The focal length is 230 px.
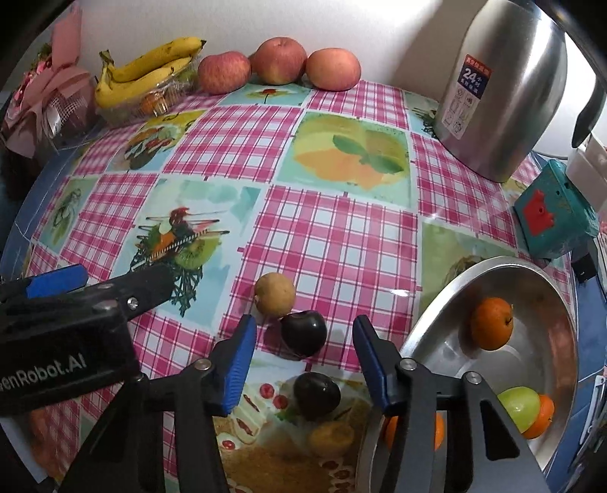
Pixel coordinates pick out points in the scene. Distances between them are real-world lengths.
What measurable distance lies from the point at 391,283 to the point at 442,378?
0.287 feet

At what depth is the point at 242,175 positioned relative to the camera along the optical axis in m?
0.191

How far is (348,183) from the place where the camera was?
18.4cm

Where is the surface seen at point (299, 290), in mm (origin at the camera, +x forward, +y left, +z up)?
(152, 2, -19)

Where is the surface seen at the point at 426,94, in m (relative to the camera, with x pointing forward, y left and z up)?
(0.262, -0.198, 0.265)

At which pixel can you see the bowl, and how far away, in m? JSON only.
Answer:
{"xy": [429, 315], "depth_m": 0.110}

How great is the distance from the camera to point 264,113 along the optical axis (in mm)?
228

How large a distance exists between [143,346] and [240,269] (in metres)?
0.099

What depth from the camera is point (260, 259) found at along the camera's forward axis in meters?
0.160

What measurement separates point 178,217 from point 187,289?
2.65 inches

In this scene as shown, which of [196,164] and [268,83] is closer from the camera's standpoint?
[196,164]

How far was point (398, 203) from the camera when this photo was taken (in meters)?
0.176

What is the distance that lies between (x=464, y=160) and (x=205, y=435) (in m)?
0.305

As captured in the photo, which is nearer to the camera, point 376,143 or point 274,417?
point 274,417

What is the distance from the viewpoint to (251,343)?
107 mm

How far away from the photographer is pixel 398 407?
6.2cm

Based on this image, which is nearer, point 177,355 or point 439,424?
point 439,424

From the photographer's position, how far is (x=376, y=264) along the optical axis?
0.157 meters
